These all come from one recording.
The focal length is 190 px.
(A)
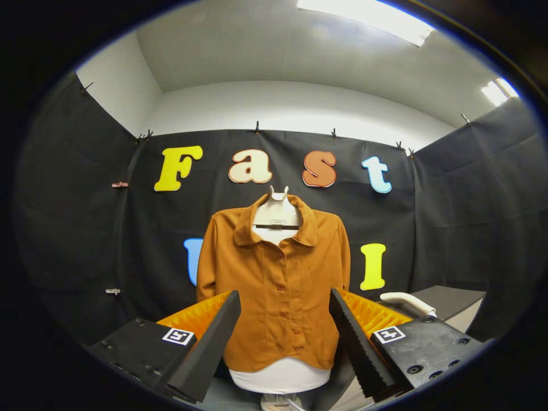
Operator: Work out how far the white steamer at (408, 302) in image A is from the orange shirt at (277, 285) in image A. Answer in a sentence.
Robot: The real-world distance between the white steamer at (408, 302) in image A and the orange shirt at (277, 285) in image A is approximately 0.420 meters.
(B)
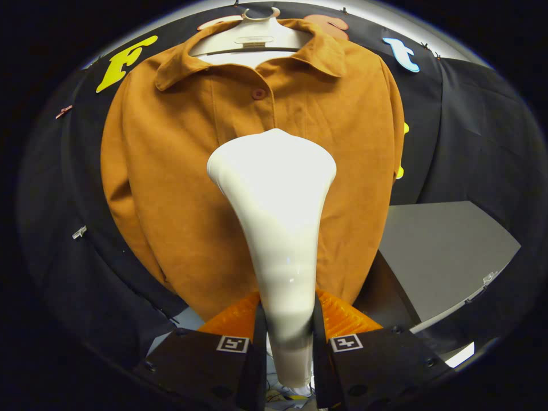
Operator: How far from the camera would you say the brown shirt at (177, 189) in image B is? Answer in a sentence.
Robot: Measured from the camera, the brown shirt at (177, 189) in image B is 0.190 meters away.
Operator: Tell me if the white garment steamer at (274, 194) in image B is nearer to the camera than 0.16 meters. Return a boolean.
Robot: true
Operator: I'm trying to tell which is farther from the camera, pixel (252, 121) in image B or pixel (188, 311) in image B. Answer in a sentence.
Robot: Looking at pixel (252, 121) in image B and pixel (188, 311) in image B, the one further back is pixel (188, 311) in image B.
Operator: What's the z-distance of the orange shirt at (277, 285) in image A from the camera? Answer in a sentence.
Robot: The distance between the lens and the orange shirt at (277, 285) in image A is 0.444 meters.
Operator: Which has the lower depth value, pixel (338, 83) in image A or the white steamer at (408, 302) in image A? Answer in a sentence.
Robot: Between pixel (338, 83) in image A and the white steamer at (408, 302) in image A, the one more in the foreground is the white steamer at (408, 302) in image A.
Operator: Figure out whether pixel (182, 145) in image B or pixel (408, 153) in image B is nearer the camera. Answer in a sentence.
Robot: For pixel (408, 153) in image B versus pixel (182, 145) in image B, closer to the camera is pixel (182, 145) in image B.
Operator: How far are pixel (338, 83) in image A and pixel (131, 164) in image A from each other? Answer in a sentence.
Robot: Pixel (338, 83) in image A and pixel (131, 164) in image A are 2.233 meters apart.
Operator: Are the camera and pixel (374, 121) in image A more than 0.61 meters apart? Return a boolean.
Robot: true
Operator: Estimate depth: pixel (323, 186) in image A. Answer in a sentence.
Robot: Measured from the camera, pixel (323, 186) in image A is 1.003 meters away.
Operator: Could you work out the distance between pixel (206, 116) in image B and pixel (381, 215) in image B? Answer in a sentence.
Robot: Pixel (206, 116) in image B and pixel (381, 215) in image B are 0.256 meters apart.
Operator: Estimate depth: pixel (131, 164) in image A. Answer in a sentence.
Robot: Along the camera's viewing axis, pixel (131, 164) in image A is 0.935 meters out.
